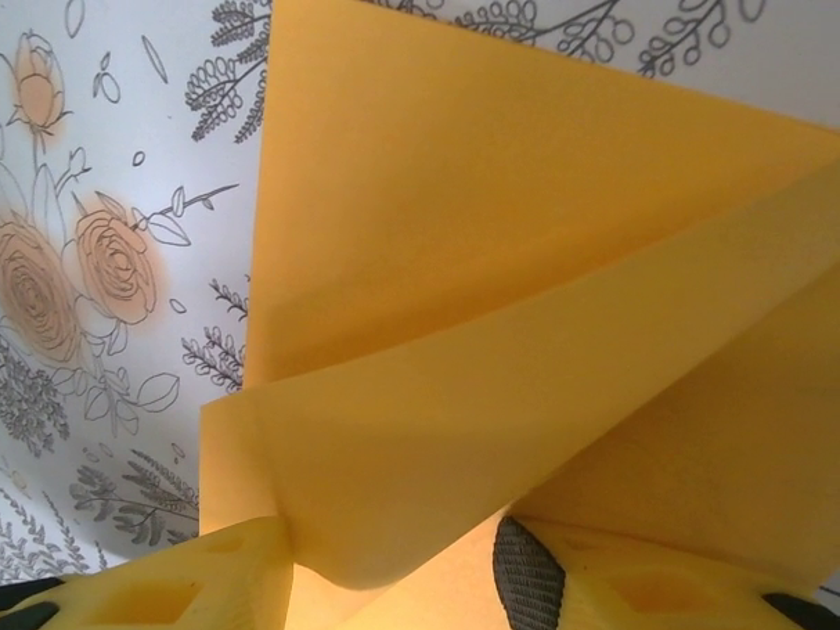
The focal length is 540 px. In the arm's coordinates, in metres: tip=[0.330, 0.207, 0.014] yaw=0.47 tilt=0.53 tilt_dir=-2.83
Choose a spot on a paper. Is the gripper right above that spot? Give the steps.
Paper: at (508, 306)
Where the gripper would land: (408, 537)
Error right in the image ≈ 0.015 m
Error up in the image ≈ 0.044 m
Image right, in the arm's axes = (cos(yaw), sin(yaw)) = (cos(0.47), sin(0.47)) = (0.892, 0.453)
Image up, in the arm's axes = (-sin(yaw), cos(yaw)) = (-0.453, 0.892)
Move = error right × image right + error up × image up = 0.015 × (0.892, 0.453) + 0.044 × (-0.453, 0.892) = (-0.007, 0.046) m
Target = tip + move = (0.330, 0.207) + (-0.007, 0.046) = (0.323, 0.253) m
Distance to move = √((-0.007)² + 0.046²) = 0.047 m
Lined up (within 0.02 m)? 0.047 ≥ 0.02, so no
